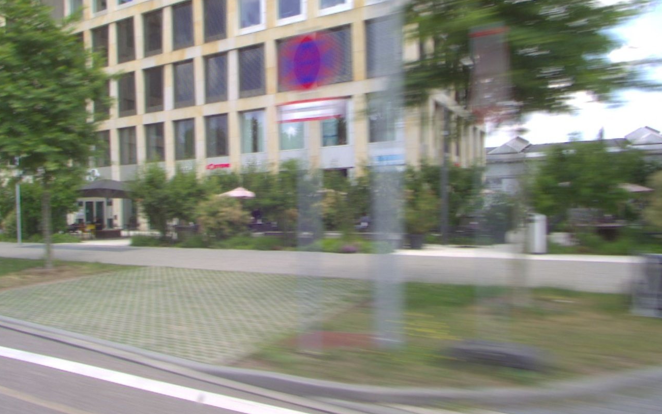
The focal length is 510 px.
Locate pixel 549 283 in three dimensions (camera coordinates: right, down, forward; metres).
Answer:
(3.93, 1.34, 9.71)

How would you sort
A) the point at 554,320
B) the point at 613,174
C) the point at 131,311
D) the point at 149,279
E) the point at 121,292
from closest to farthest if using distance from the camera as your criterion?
the point at 554,320 → the point at 131,311 → the point at 121,292 → the point at 149,279 → the point at 613,174

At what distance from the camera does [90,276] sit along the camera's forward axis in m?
11.8

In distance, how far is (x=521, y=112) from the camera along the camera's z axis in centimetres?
818

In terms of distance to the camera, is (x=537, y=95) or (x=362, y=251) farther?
(x=362, y=251)

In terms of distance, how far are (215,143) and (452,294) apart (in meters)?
26.0

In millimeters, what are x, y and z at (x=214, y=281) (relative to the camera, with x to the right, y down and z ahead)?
(-2572, 1574, 10893)

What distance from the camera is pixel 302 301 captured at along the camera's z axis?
8.67m

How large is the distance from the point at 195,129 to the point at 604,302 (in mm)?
28444

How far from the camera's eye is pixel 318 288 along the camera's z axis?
9.90 metres

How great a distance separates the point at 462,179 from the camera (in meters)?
21.3

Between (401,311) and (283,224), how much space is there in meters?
10.1

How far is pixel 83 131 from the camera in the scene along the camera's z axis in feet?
48.2

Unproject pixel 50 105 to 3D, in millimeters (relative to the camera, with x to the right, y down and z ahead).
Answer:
(-7158, -2496, 12317)

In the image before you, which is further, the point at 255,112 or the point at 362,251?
the point at 255,112

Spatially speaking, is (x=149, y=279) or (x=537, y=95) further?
(x=149, y=279)

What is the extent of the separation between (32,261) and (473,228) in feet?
56.3

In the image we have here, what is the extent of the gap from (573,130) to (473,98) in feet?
28.4

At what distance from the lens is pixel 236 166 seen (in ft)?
102

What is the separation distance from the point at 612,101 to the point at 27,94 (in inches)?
478

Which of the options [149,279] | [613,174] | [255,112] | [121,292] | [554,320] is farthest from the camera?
[255,112]

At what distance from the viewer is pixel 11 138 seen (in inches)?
450

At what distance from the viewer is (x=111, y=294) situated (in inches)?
369
